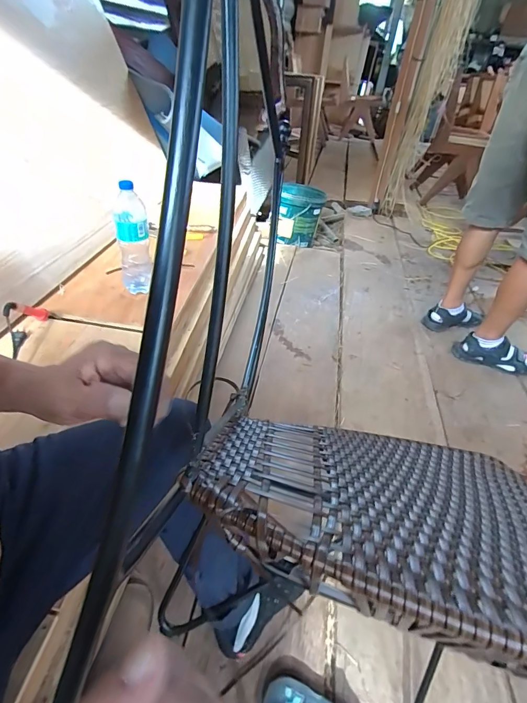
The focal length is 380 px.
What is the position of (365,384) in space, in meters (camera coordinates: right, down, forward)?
(0.343, 0.110, 1.271)

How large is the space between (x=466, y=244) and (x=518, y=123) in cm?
42.2

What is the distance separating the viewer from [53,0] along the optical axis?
1084 millimetres

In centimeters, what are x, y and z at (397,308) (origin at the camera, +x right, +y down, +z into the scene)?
(58.3, -18.8, 164.0)

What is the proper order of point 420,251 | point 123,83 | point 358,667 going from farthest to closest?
point 420,251
point 123,83
point 358,667

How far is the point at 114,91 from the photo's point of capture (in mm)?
1300

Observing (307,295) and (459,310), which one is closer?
(459,310)

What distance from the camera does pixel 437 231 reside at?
2.344 metres

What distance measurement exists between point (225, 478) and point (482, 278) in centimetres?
207.7

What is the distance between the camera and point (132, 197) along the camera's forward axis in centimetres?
122.4

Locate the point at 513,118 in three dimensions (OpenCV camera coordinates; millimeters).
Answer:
(631, -588, 954)

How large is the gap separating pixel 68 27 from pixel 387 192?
76.94 inches

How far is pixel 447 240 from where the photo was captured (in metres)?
2.254

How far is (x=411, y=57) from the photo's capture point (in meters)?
2.259

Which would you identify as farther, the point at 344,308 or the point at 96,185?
the point at 344,308

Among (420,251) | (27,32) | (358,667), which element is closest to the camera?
(358,667)

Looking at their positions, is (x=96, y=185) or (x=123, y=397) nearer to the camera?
(x=123, y=397)

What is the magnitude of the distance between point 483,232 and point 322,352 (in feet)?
2.198

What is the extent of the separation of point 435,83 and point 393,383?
2105 millimetres

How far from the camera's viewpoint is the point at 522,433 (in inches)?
44.48

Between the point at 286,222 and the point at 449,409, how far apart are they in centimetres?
133.9

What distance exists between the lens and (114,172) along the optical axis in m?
1.193

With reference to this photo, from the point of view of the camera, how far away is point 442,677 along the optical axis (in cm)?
67.2
